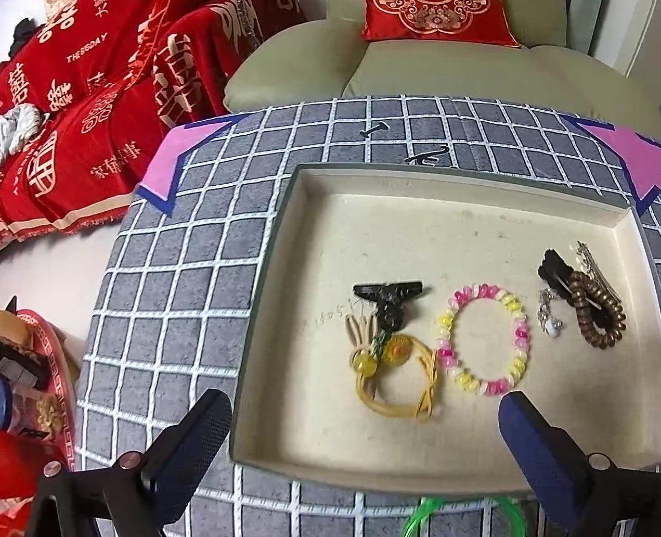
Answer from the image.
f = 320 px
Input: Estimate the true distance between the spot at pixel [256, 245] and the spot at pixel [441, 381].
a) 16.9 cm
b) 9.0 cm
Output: a
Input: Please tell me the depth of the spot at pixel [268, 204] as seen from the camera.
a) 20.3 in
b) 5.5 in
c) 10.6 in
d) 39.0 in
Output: c
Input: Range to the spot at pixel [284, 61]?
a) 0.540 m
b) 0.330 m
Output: a
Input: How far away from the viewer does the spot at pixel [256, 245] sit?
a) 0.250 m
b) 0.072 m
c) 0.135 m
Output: a
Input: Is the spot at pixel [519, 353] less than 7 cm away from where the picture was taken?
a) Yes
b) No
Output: b
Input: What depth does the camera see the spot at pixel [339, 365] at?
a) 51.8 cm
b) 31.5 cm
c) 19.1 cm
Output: c
